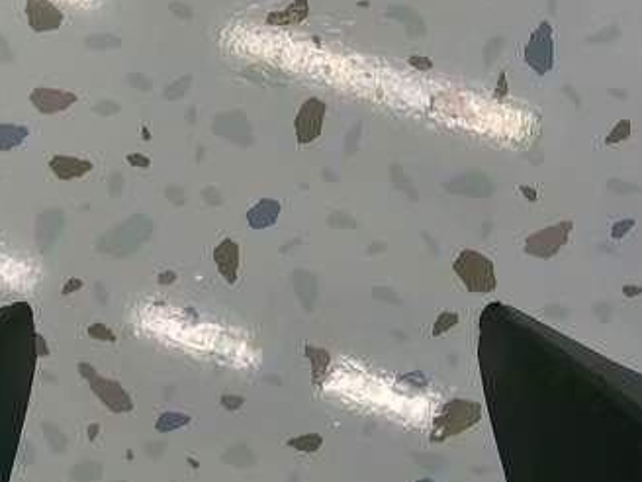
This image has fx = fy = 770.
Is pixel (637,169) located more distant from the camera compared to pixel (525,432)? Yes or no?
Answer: yes
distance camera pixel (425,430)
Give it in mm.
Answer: about 351 mm
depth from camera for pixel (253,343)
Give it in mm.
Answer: about 346 mm
